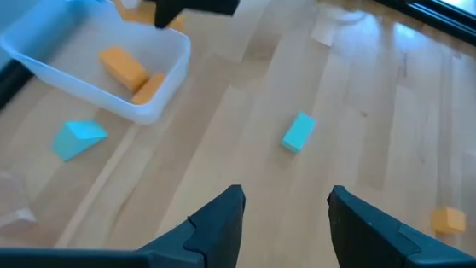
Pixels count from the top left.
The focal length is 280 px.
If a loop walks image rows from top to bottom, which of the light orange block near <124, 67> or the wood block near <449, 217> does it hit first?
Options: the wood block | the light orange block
the light orange block
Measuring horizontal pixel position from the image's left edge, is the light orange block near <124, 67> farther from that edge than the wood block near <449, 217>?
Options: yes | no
no
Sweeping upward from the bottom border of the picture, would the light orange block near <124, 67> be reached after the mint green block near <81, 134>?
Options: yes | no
yes
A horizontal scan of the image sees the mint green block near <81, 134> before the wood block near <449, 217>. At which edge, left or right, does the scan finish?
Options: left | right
right
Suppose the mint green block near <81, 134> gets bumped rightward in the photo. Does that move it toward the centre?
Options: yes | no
yes
